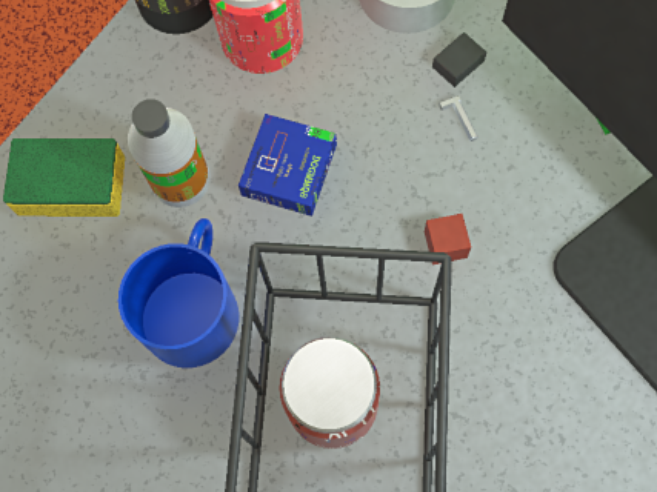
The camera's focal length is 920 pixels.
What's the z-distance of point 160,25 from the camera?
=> Approx. 93.6 centimeters
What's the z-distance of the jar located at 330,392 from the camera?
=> Approx. 72.5 centimeters
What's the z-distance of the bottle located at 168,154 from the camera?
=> Approx. 78.7 centimeters
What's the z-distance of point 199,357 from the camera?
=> Approx. 80.9 centimeters
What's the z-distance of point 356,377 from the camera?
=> Approx. 72.8 centimeters
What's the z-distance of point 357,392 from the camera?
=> Approx. 72.5 centimeters
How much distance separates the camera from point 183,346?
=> Approx. 76.0 centimeters
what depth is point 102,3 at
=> Approx. 204.4 centimeters
